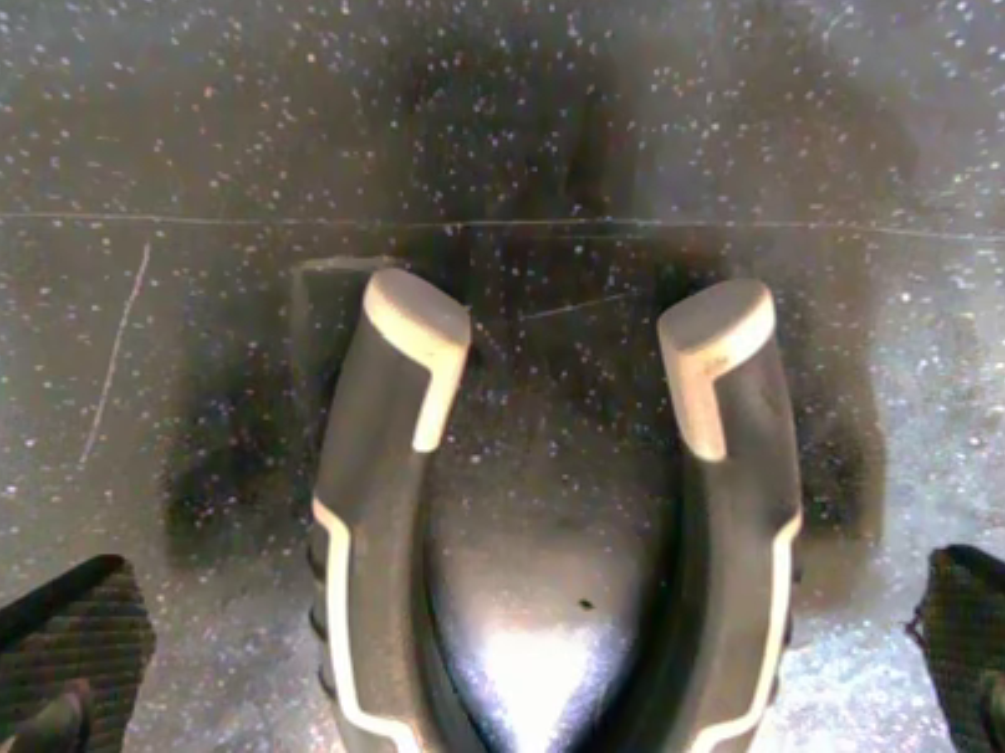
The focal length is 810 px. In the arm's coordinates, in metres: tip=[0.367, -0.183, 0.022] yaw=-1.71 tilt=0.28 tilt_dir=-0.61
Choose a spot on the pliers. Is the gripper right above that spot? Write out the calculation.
Pliers: at (742, 510)
Going straight down, the gripper lands at: (512, 562)
Gap right in the picture ≈ 0.024 m
Gap up in the picture ≈ 0.015 m
Picture right, in the arm's axes = (cos(yaw), sin(yaw)) = (cos(-1.71), sin(-1.71)) = (-0.139, -0.990)
Picture up, in the arm's axes = (-sin(yaw), cos(yaw)) = (0.990, -0.139)
Move = gap right * picture right + gap up * picture up = 0.024 * (-0.139, -0.990) + 0.015 * (0.990, -0.139) = (0.012, -0.026) m
Target = tip + move = (0.367, -0.183) + (0.012, -0.026) = (0.379, -0.209) m
Length of the move = sqrt(0.012^2 + (-0.026)^2) = 0.029 m
Lined up (within 0.02 m)? 0.029 >= 0.02, so no
